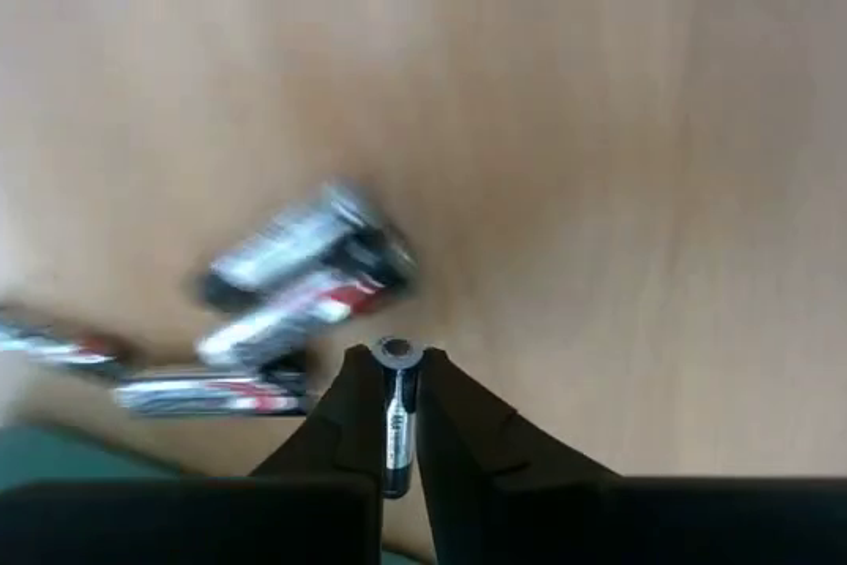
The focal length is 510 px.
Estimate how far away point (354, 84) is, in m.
0.09
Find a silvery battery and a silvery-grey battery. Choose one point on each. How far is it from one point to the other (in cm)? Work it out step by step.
Silvery battery: pixel (368, 270), depth ≈ 9.8 cm
Silvery-grey battery: pixel (302, 234), depth ≈ 9.7 cm
Gap across the image ≈ 1.4 cm
Depth gap = 9.8 - 9.7 = 0.1 cm
Straight-line distance = √(gap across the image² + depth gap²) = √(1.4² + 0.1²) = 1.4 cm
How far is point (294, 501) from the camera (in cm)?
3.5
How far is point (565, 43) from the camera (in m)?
0.08
